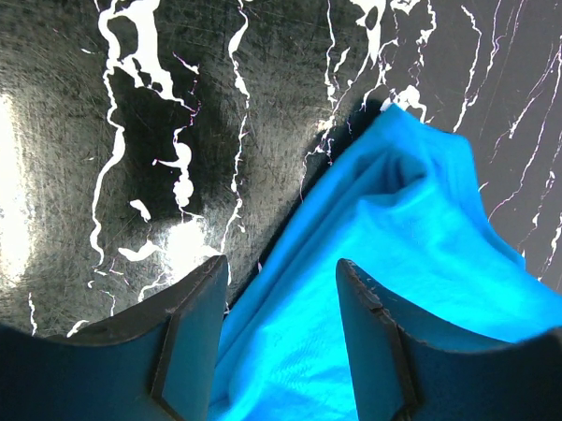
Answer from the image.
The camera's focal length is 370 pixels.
(1) Distance from camera to the spot at pixel column 493, row 189 minus distance to the spot at pixel column 139, row 362: what is it? A rough figure will do.
Solution: It's 18 centimeters deeper.
(2) Judging from the image, how far is the spot at pixel column 93, row 181 from the spot at pixel column 18, row 6? A rough figure will do.
Solution: I'd say 6 centimeters.
(3) i need the depth for the spot at pixel column 354, row 341
A rough figure will do.
Solution: Approximately 11 centimeters.
